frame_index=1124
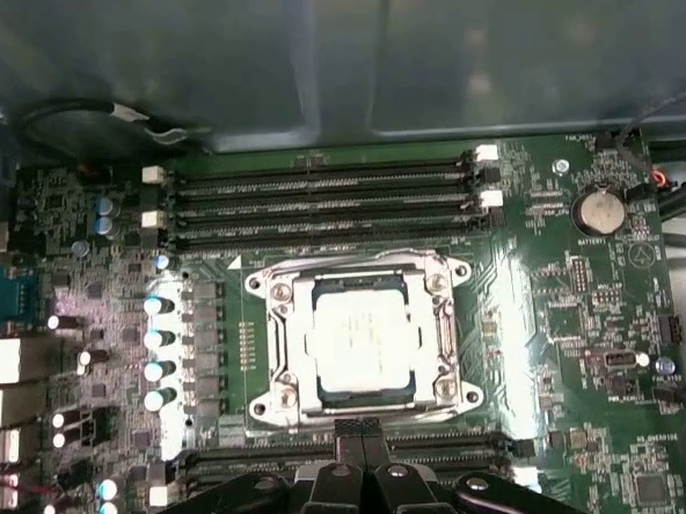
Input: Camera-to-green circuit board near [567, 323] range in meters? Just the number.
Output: 0.209
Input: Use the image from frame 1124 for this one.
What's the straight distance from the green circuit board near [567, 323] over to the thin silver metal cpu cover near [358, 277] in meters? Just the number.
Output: 0.097
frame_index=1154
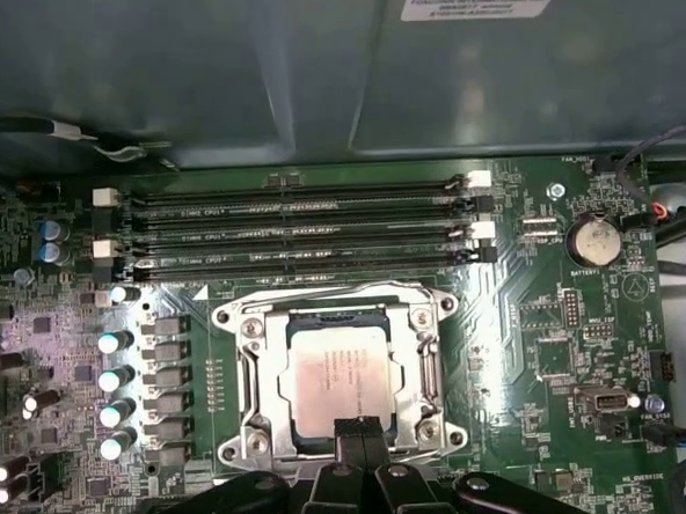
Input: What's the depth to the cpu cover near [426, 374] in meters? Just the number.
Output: 0.188
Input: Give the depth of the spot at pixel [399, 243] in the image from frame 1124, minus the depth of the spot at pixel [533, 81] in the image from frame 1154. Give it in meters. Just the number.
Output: 0.079
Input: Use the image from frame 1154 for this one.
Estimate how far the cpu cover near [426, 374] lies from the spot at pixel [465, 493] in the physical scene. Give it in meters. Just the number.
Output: 0.084
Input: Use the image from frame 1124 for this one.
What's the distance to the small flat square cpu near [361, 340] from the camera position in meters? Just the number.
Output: 0.199
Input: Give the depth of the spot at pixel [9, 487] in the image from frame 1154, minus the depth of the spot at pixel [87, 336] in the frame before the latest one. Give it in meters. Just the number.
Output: -0.036
